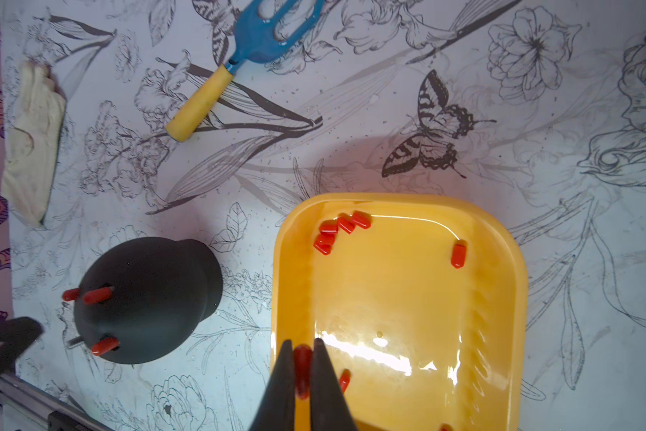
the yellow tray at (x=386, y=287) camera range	9.1in
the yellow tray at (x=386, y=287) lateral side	Right
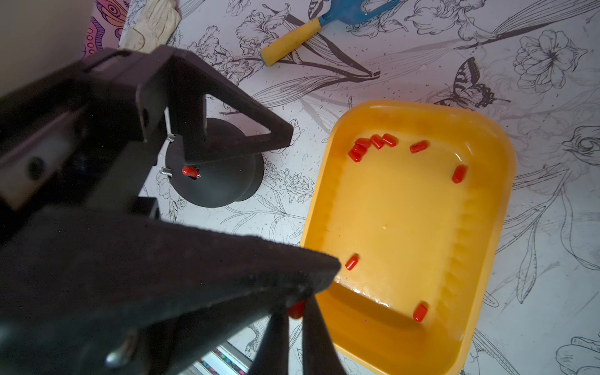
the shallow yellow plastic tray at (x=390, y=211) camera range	10.5in
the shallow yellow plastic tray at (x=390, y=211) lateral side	Right
